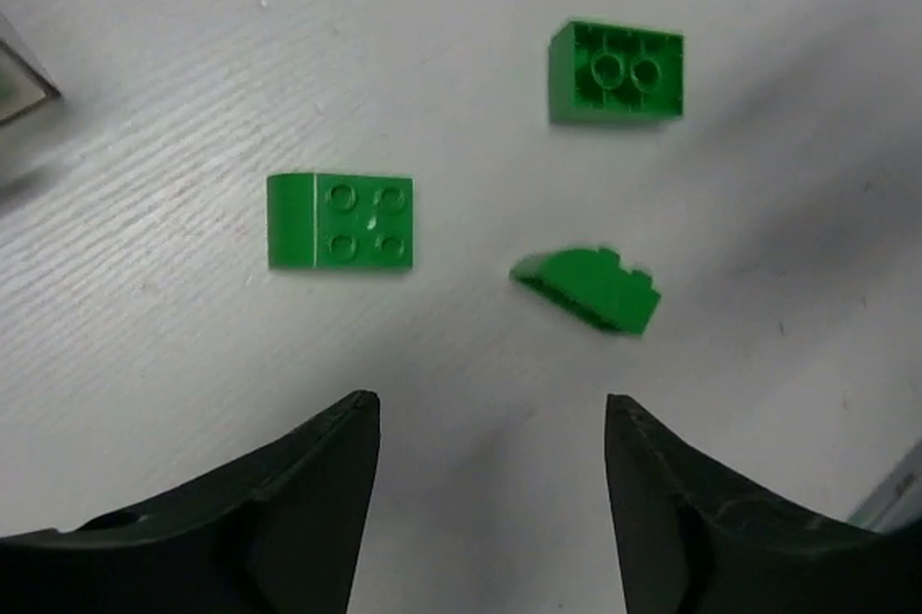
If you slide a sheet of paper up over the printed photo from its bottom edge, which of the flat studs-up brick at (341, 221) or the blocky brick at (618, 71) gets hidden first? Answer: the flat studs-up brick
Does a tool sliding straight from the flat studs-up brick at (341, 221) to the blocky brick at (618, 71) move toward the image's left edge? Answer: no
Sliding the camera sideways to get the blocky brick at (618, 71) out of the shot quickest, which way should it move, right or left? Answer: left
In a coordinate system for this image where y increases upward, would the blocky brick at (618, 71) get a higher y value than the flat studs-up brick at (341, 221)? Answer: yes
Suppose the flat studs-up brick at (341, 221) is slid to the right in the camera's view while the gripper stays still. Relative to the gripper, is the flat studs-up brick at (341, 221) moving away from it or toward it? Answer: toward it
